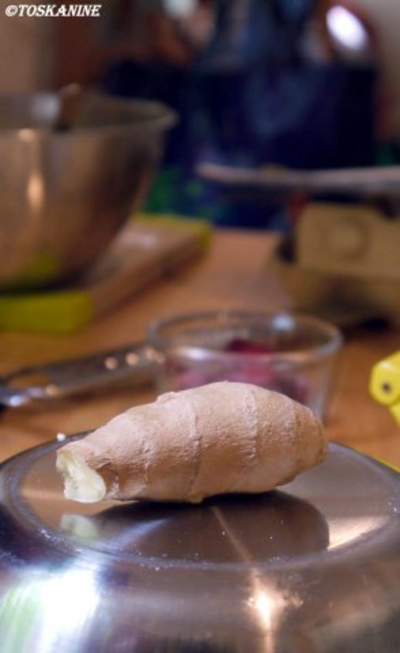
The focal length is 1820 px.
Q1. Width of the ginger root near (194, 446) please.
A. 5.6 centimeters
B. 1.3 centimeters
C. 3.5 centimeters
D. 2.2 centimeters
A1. C

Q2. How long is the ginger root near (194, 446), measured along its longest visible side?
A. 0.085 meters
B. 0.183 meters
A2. A

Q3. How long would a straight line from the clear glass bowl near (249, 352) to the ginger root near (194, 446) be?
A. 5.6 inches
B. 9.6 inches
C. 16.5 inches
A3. B

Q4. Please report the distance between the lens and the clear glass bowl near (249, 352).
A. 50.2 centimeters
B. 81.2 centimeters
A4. B

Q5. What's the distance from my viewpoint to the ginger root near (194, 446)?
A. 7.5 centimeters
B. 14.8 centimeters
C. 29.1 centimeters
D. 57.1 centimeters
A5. D

